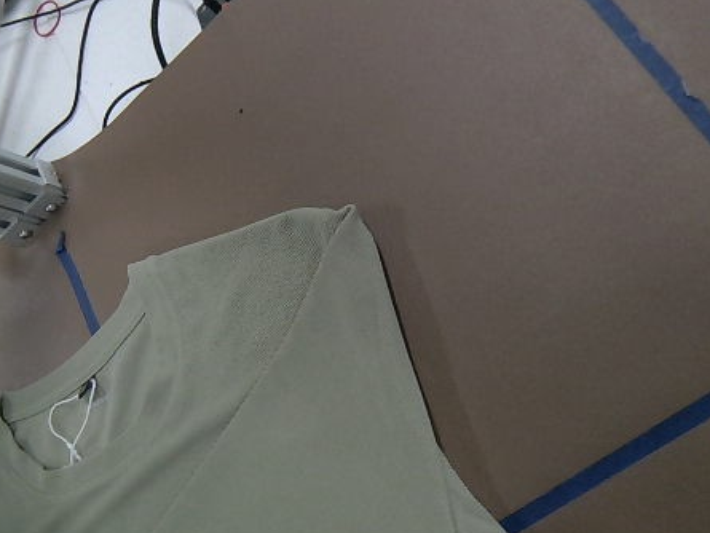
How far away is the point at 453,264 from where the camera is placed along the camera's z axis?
0.42 metres

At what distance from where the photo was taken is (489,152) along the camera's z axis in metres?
0.43

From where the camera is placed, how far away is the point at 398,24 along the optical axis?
1.542 feet

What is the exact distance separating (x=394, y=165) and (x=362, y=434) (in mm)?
163

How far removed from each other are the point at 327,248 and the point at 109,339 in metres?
0.20

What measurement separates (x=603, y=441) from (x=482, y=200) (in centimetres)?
14.7

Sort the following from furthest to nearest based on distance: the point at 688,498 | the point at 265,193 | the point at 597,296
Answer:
the point at 265,193
the point at 597,296
the point at 688,498

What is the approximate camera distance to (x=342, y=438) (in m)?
0.43

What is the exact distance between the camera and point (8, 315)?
0.60 metres

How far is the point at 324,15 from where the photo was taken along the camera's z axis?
0.50m

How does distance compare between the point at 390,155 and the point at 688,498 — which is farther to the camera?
the point at 390,155

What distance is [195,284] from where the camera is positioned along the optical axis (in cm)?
50.9

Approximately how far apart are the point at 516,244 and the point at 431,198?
0.06 m

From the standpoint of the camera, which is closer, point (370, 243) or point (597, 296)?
point (597, 296)

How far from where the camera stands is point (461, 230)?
42.6cm

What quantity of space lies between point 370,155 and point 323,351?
0.412 feet

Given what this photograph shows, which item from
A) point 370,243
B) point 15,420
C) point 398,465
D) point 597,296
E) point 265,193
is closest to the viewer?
point 597,296

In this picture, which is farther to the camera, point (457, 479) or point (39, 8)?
point (39, 8)

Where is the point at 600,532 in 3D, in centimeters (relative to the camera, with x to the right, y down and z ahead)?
(12.2, 13.2, 36.1)

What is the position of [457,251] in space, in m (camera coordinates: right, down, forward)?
(0.059, -0.009, 0.424)

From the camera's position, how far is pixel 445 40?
17.80 inches

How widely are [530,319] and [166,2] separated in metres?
0.51

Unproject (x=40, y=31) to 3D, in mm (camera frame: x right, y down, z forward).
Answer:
(-338, -253, 807)
